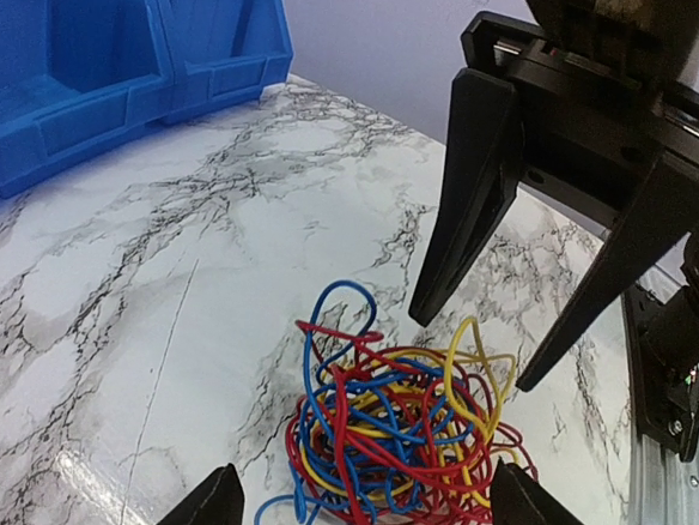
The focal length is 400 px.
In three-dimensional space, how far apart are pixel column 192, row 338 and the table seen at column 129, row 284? I'd say 4.8 centimeters.
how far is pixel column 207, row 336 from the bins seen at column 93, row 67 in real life ~28.2 centimeters
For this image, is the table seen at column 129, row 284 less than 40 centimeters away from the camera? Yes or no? Yes.
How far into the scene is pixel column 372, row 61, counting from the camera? Around 49.1 centimeters.
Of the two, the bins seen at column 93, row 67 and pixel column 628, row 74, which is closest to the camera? Pixel column 628, row 74 is closest.
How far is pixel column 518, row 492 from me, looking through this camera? The depth is 7.2 centimeters.
